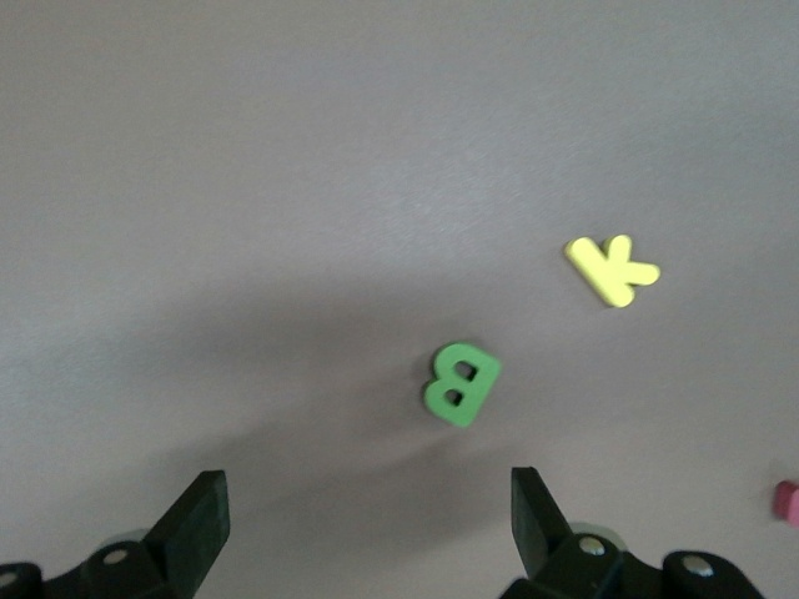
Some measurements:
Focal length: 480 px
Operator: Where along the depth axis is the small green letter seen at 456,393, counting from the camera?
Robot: Approx. 19.6 centimeters
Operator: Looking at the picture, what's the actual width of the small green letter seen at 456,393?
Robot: Approx. 2.4 centimeters
